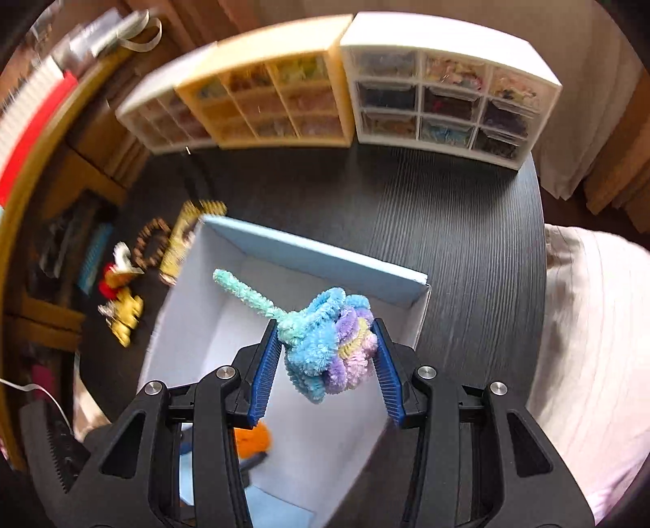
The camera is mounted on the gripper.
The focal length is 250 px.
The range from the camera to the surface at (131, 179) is 0.445 metres.
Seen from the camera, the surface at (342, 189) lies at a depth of 0.228 metres.
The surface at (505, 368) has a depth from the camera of 0.146 metres.
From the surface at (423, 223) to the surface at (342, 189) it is 0.081 metres.
